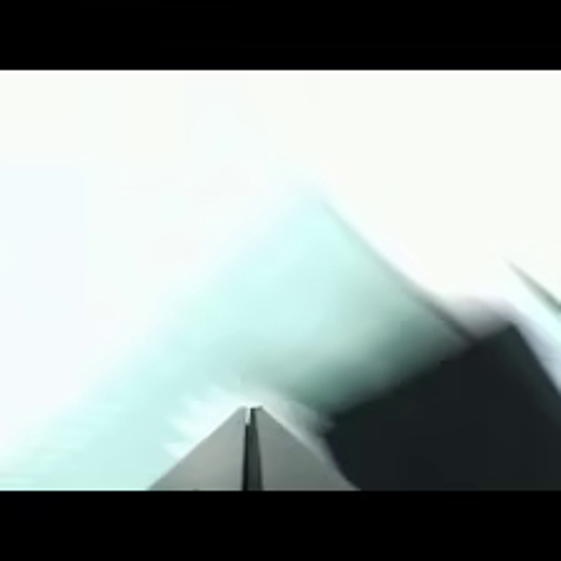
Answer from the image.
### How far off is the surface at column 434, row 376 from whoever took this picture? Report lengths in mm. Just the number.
440

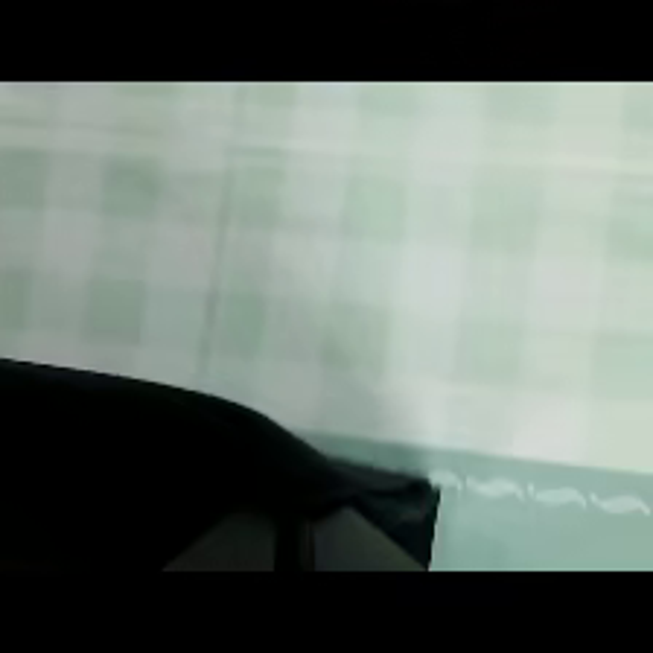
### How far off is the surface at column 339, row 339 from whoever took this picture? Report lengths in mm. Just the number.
434

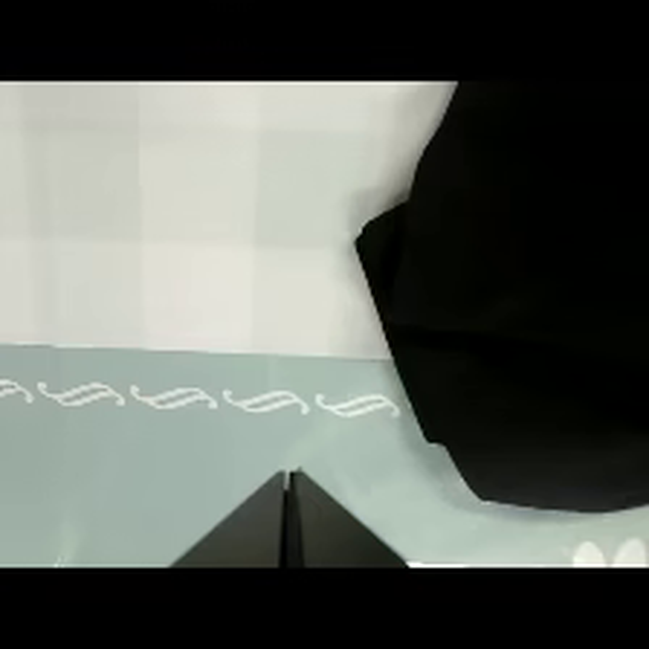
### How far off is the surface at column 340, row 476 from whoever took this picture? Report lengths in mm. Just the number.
285

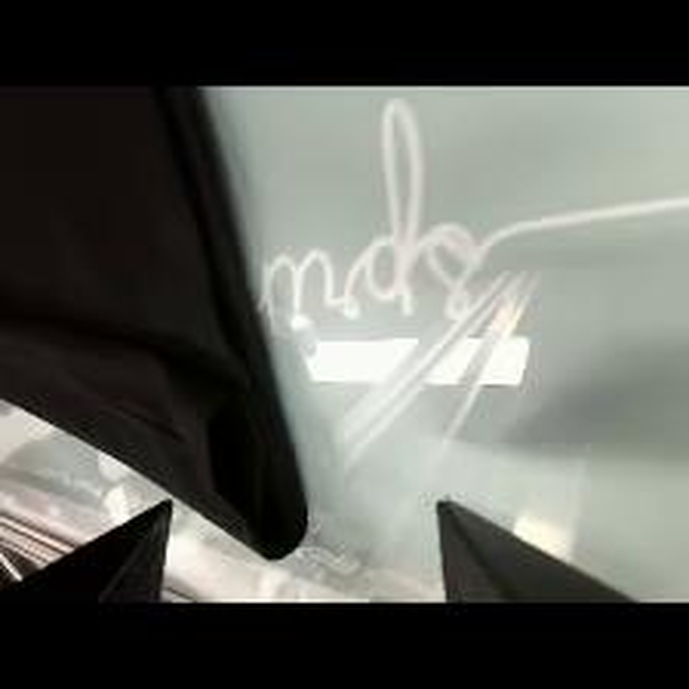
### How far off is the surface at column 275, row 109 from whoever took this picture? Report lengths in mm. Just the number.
152

